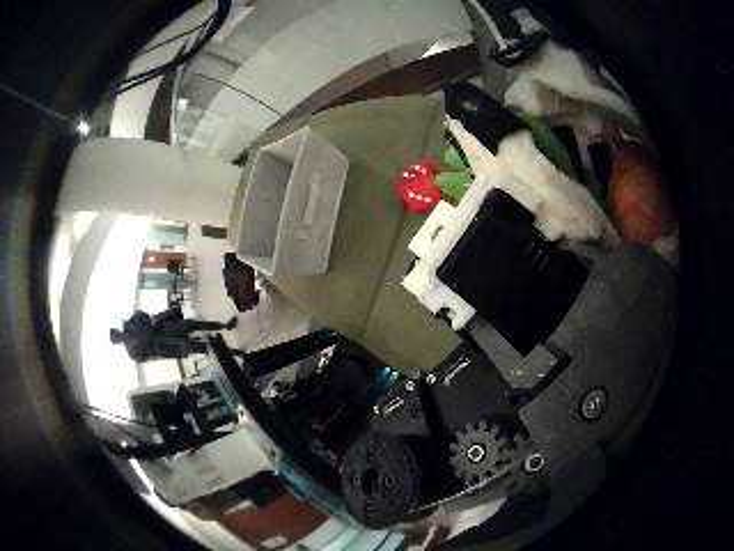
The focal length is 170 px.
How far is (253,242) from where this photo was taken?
1.618 feet

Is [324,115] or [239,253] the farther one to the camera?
[324,115]

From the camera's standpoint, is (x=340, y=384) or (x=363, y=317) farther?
(x=340, y=384)

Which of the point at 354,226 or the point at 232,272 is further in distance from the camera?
the point at 232,272

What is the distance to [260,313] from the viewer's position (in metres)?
1.54

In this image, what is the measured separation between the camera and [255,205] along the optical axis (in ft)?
1.53

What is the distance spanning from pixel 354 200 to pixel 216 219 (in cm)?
131.8

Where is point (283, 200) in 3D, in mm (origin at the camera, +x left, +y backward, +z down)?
(271, -543, -244)

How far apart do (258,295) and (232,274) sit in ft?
0.87

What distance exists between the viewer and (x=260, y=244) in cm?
51.6

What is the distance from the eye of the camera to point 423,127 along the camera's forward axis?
34.8 centimetres

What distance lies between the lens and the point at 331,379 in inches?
24.15

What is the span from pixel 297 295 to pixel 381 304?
0.31 metres

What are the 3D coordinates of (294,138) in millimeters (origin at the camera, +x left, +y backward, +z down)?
(163, -340, -323)

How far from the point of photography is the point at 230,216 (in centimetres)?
92.7

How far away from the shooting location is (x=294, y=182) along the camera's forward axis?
32.1 centimetres

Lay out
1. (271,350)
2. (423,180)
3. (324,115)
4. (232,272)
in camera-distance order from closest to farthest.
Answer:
(423,180), (271,350), (324,115), (232,272)

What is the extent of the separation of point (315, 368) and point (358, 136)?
0.89 meters

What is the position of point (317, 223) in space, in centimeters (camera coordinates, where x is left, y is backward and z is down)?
(10.8, -40.8, -11.6)

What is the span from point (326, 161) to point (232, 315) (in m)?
2.46

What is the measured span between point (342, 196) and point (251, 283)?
113.1 cm

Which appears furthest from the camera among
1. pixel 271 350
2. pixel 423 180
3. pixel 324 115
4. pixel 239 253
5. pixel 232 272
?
pixel 232 272

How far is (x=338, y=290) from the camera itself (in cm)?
47.2
